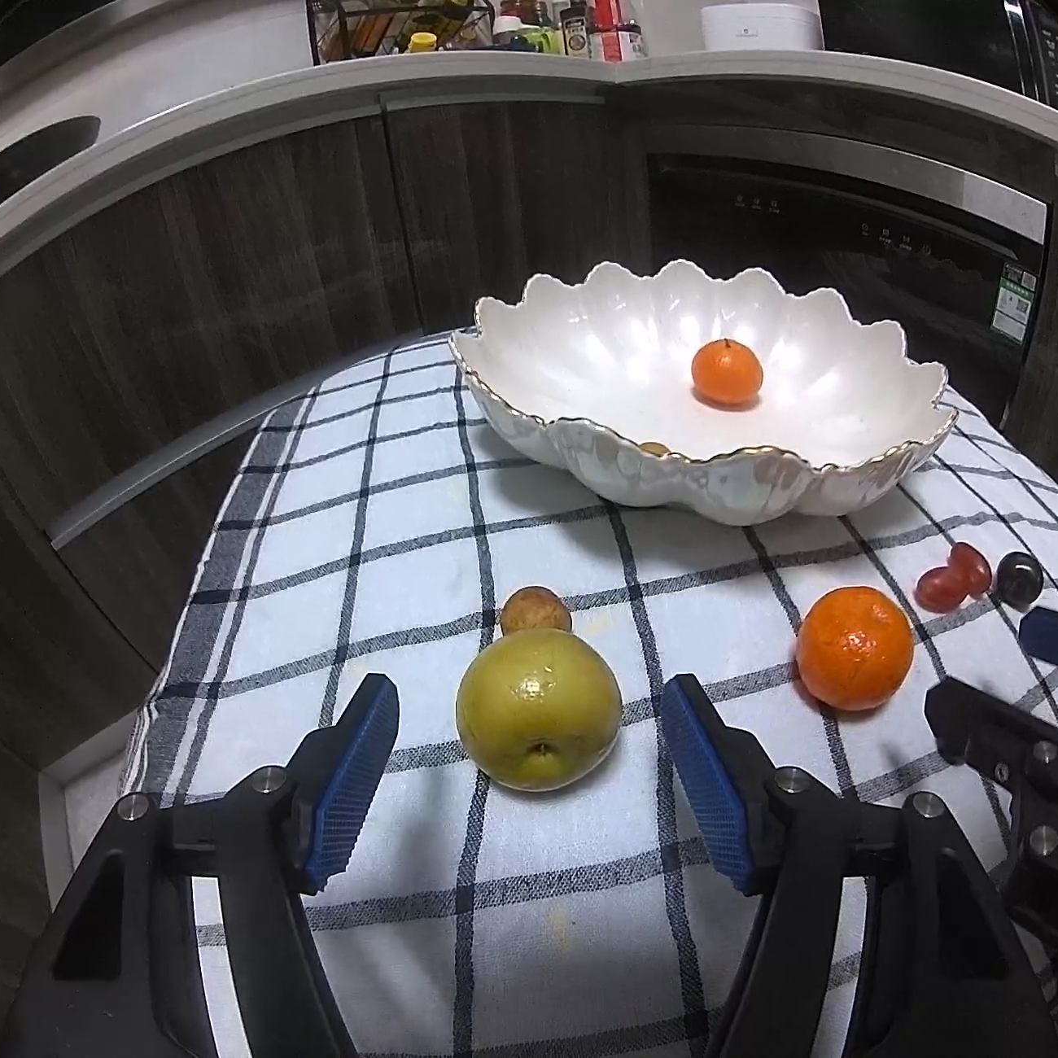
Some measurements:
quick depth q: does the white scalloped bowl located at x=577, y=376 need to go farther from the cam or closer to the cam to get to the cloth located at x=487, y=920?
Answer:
Closer
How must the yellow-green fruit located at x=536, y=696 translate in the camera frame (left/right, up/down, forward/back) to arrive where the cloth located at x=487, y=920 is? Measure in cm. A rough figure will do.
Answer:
1 centimeter left, 7 centimeters down and 1 centimeter back
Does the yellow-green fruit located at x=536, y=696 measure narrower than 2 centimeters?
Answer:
No
